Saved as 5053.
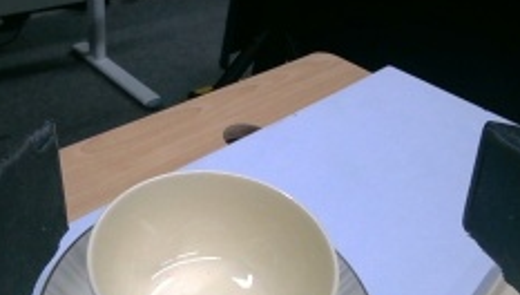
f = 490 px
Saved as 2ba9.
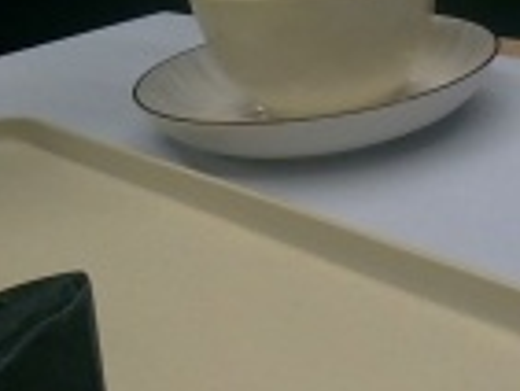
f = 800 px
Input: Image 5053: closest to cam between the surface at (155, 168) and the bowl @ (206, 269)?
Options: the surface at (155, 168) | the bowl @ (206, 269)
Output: the bowl @ (206, 269)
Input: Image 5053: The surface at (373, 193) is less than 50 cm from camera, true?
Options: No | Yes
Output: Yes
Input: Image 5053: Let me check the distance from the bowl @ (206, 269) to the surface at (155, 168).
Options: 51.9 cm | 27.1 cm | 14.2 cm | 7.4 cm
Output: 14.2 cm
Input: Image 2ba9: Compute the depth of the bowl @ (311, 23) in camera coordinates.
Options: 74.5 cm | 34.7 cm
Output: 34.7 cm
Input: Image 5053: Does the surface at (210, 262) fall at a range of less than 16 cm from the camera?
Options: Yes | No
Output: No
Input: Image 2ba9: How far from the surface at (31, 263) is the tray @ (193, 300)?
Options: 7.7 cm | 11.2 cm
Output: 7.7 cm
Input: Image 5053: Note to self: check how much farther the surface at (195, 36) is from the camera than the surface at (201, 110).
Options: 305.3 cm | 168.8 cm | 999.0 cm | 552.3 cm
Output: 168.8 cm
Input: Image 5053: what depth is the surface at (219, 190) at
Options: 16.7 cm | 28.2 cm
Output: 28.2 cm
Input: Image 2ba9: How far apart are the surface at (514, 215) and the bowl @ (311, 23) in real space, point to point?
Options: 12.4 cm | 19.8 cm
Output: 12.4 cm
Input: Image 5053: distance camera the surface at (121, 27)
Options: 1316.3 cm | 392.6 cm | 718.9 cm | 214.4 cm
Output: 214.4 cm
